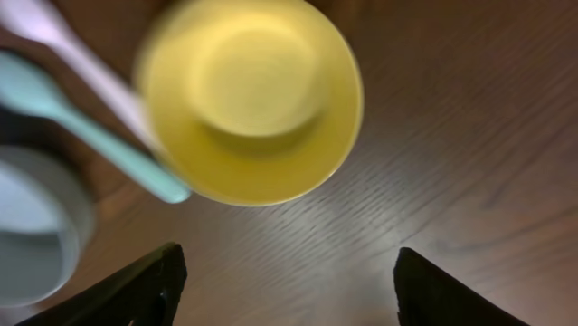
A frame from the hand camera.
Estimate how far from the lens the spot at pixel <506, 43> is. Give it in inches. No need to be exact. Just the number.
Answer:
7
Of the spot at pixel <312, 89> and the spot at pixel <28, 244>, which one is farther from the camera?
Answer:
spot at pixel <28, 244>
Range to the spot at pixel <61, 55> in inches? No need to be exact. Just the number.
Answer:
8
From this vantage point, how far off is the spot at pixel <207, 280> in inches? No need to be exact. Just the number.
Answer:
10
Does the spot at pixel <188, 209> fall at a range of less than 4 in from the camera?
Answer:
No.
